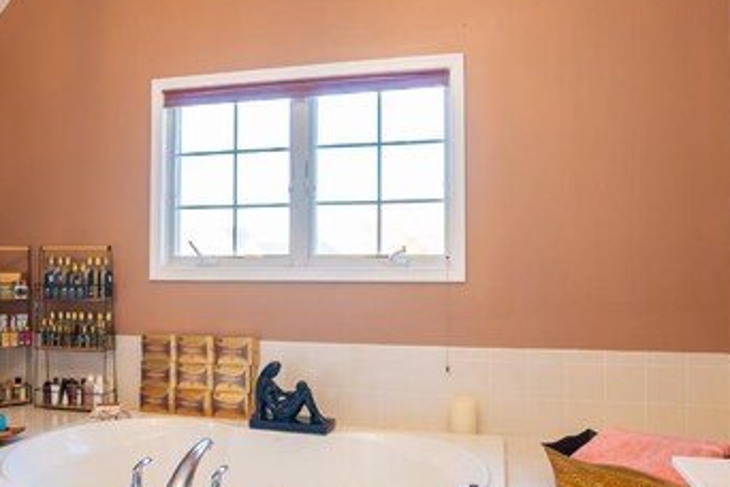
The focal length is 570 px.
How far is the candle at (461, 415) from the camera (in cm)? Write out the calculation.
Endpoints: (463, 395), (463, 434)
Real size ≈ 16.0 cm
Size in the image = 434 - 395 = 39 px
Depth = focal length · real size / size in the image = 570 · 16.0 / 39 = 233.8 cm
